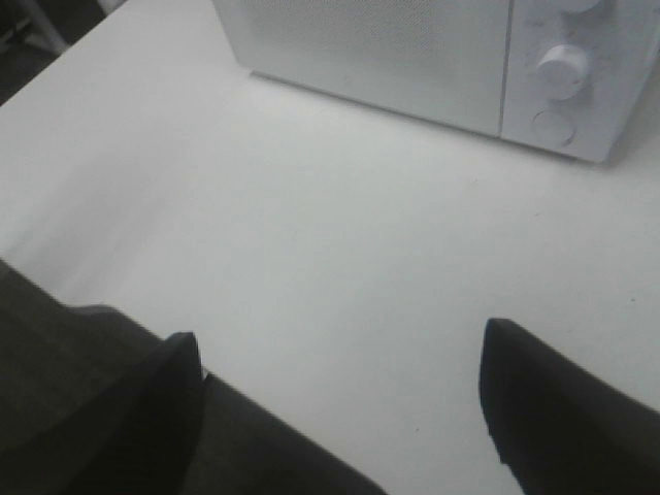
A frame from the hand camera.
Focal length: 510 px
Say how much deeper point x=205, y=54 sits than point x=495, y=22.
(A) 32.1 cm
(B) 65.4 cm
(A) 32.1 cm
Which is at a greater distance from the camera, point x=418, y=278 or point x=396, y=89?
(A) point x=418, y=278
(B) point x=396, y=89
(B) point x=396, y=89
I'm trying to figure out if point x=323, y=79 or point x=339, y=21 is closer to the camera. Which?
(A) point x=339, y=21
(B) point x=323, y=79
(A) point x=339, y=21
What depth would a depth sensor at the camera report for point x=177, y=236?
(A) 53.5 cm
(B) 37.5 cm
(A) 53.5 cm
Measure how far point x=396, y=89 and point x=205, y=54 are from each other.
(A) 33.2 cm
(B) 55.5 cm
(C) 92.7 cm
(A) 33.2 cm
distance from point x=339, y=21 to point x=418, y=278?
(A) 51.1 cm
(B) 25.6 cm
(B) 25.6 cm
